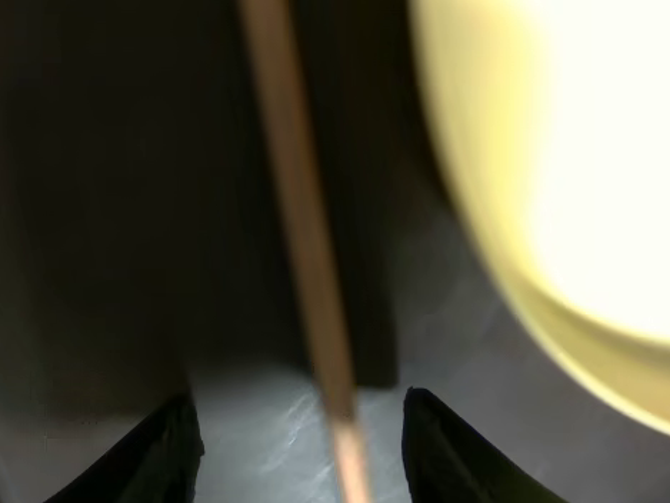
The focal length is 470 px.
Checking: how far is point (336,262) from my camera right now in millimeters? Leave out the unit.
95

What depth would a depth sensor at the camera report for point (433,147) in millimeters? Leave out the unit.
94

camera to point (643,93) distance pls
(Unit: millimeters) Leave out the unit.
100

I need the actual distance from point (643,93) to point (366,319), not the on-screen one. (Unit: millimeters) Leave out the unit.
73

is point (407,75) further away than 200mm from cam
nope

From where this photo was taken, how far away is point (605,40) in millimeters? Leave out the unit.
96

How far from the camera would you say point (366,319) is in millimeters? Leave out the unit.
99

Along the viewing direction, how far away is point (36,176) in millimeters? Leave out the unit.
81

